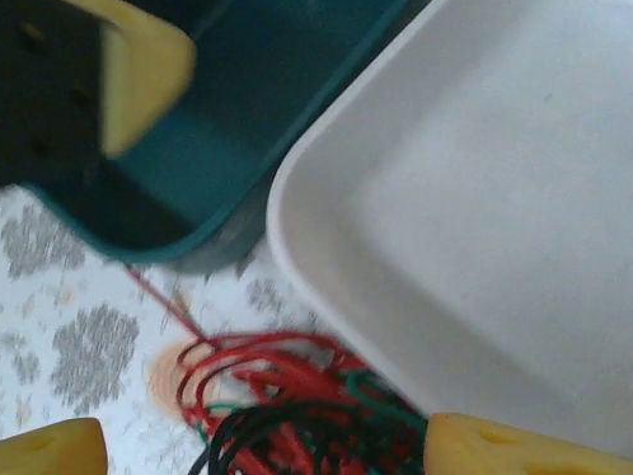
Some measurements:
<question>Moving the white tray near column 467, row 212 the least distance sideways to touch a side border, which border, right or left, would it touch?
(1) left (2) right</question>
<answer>2</answer>
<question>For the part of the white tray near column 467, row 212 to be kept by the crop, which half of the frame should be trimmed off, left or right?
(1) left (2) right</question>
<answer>1</answer>
